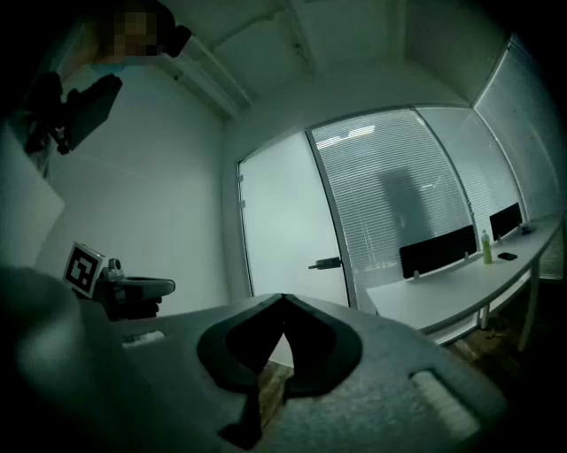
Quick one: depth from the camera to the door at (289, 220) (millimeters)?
about 1148 mm
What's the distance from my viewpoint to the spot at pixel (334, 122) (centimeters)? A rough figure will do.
about 110 cm
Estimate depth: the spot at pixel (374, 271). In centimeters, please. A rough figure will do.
about 83 cm
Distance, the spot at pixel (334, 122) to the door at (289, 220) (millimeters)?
about 1108 mm
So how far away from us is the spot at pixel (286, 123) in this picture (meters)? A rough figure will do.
about 1.28 m
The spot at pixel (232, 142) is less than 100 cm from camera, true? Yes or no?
no
